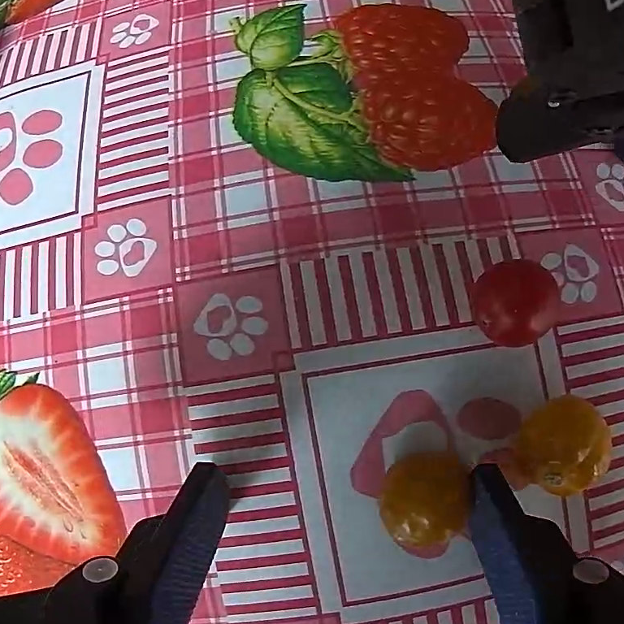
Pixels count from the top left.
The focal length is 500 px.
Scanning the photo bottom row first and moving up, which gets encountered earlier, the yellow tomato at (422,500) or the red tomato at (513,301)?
The yellow tomato
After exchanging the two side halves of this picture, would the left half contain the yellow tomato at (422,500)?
Yes
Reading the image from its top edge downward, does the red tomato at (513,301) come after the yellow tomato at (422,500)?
No
